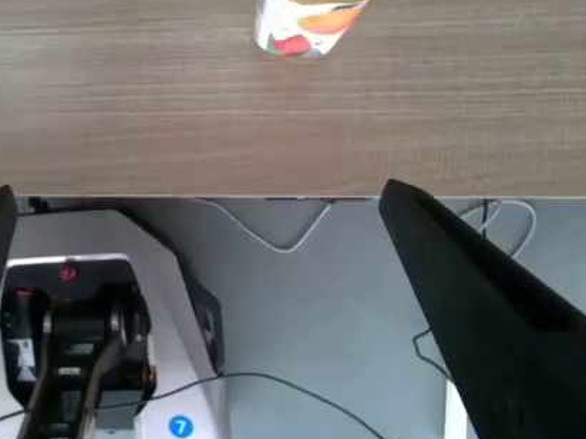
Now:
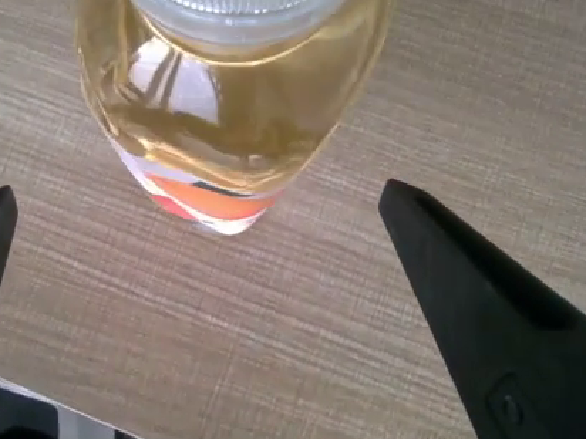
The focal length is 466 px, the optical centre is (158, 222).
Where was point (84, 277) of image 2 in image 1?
[241, 117]
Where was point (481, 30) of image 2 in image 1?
out of view
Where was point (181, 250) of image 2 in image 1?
[294, 79]
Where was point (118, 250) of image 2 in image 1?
[256, 93]
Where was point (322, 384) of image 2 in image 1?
[405, 123]
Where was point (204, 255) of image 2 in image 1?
[308, 76]
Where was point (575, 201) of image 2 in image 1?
out of view
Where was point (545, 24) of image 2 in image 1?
out of view
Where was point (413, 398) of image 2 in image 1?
[462, 111]
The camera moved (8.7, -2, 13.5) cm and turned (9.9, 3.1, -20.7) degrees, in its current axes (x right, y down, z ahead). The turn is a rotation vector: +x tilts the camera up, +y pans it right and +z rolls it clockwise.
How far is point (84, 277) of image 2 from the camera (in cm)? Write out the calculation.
In image 1: (241, 117)
Lens distortion: small
Without the rotation = (241, 117) rotated by (-9.9, -3.1, 20.7) degrees = (231, 229)
Disparity in x = 231 - 84 = 147 px
Pixels from centre = 231 - 158 = 73 px
Depth = (focal length · move right - pixels from centre · move ahead) / disparity = (466 · 8.7 - 73 · 13.5) / 147 = (4054.2 - 985.5) / 147 = 3068.7 / 147 = 20.9 cm
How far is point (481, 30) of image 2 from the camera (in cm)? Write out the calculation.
In image 1: out of view, so can't triangulate
Estimated depth ≈ 20.9 cm
